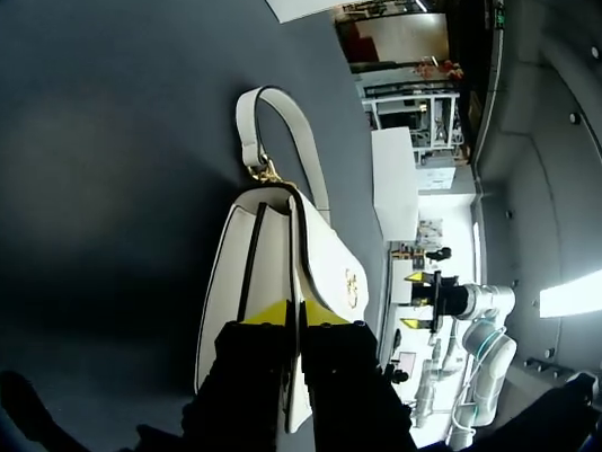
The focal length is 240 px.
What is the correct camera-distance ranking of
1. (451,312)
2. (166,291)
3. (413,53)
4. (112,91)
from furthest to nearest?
(413,53)
(451,312)
(166,291)
(112,91)

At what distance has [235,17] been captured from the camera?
14.1 centimetres

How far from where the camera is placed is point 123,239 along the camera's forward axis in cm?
8.5

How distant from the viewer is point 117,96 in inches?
2.92

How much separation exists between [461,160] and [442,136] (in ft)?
3.409

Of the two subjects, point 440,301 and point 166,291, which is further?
point 440,301

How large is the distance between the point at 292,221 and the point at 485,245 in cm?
553.6

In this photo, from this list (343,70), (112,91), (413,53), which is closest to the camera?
(112,91)

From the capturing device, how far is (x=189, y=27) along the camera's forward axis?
103 millimetres

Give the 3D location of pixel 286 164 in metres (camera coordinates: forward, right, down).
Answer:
(0.224, -0.013, -0.060)

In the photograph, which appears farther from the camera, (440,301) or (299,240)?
(440,301)

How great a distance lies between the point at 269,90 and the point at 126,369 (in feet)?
0.694

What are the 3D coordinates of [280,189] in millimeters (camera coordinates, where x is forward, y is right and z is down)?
(136, -12, -21)

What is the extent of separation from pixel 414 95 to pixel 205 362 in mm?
3505

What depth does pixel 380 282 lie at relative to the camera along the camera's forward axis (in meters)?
0.915

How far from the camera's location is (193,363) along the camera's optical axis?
0.114 m

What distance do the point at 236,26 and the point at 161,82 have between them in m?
0.106

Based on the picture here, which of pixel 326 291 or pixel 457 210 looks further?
pixel 457 210

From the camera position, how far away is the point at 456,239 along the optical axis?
4.638 meters

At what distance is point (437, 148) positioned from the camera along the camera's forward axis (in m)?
3.573

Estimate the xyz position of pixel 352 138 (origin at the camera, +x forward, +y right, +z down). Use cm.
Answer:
(50.6, 11.7, -19.8)

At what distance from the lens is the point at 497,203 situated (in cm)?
360.3

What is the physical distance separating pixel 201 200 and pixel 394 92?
3618 mm
